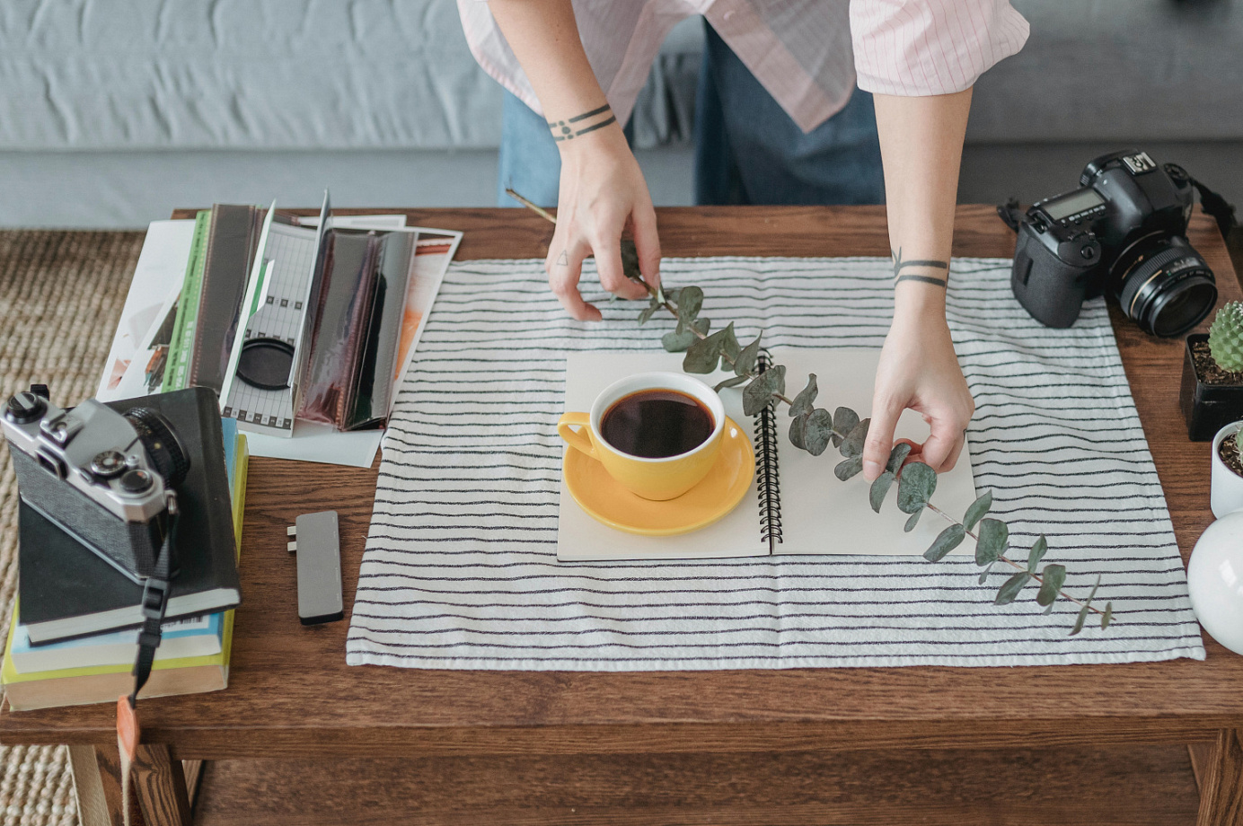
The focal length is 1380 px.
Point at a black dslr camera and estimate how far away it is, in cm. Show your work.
Pixel: (1115, 246)
Opposite edges: (1016, 246), (1203, 259)
Size in pixels = √((1203 - 1016)² + (259 - 246)²) = 187 px
Real size ≈ 15.6 cm
Distance = focal length · real size / size in pixels = 1380 · 15.6 / 187 = 115.1 cm
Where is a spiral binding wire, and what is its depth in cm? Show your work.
Pixel: (767, 470)
Opposite edges: (762, 350), (772, 551)
Size in pixels = √((772 - 762)² + (551 - 350)²) = 201 px
Real size ≈ 15.7 cm
Distance = focal length · real size / size in pixels = 1380 · 15.7 / 201 = 107.8 cm
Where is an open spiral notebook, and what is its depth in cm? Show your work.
Pixel: (780, 475)
Opposite edges: (560, 482), (974, 486)
Size in pixels = √((974 - 560)² + (486 - 482)²) = 414 px
Real size ≈ 31.9 cm
Distance = focal length · real size / size in pixels = 1380 · 31.9 / 414 = 106.3 cm
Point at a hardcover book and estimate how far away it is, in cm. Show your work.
Pixel: (112, 593)
Opposite edges: (30, 638), (224, 465)
Size in pixels = √((224 - 30)² + (638 - 465)²) = 260 px
Real size ≈ 17.7 cm
Distance = focal length · real size / size in pixels = 1380 · 17.7 / 260 = 93.9 cm
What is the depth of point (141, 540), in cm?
91.6
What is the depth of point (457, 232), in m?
1.298
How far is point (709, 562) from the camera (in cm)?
103.4
